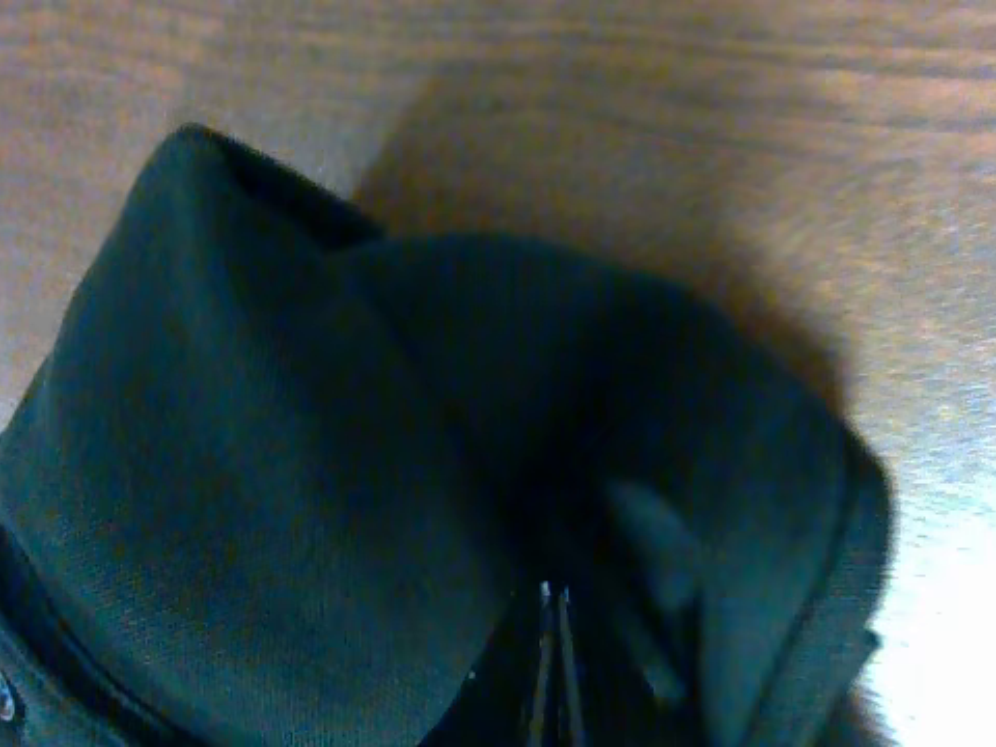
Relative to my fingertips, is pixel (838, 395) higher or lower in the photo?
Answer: higher
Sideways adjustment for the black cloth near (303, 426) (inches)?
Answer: left 1.6 in
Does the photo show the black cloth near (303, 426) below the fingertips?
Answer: no
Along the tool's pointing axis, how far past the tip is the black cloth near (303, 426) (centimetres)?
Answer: 2.5 cm
